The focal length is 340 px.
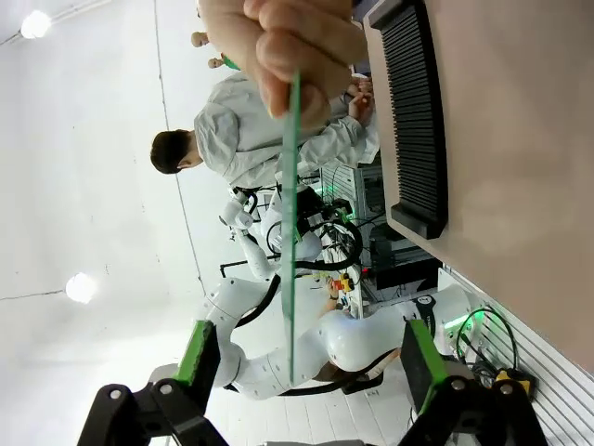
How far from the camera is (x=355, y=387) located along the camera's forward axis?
2.740 metres

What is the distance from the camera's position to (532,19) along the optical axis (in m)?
0.269

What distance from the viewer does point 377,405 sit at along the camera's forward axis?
272.3 cm

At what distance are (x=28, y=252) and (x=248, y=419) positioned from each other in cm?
447.8

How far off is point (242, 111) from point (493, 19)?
1049 mm

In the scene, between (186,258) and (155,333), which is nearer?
(155,333)

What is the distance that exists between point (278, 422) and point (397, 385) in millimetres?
1195

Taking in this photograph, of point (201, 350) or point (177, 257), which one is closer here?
point (201, 350)

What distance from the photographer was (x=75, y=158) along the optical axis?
4160 mm

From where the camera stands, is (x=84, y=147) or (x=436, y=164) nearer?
(x=436, y=164)

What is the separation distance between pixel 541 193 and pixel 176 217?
5015mm

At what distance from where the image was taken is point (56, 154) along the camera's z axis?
159.52 inches

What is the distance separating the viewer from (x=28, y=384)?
2.971 metres

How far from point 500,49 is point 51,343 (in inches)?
227.10

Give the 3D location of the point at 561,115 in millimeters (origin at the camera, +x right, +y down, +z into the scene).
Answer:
(299, -131, 280)

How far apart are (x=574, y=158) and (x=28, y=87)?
5984 mm

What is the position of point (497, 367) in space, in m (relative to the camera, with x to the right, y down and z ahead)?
(0.494, 0.338, 0.675)

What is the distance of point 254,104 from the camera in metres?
1.240

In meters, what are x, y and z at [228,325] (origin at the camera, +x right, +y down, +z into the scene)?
(-0.178, 0.243, 0.820)

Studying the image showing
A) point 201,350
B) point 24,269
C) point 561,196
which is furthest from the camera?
point 24,269

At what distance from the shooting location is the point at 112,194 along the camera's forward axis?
447.8 centimetres

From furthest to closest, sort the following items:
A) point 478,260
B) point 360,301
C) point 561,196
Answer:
1. point 360,301
2. point 478,260
3. point 561,196

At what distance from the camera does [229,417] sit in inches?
109.25
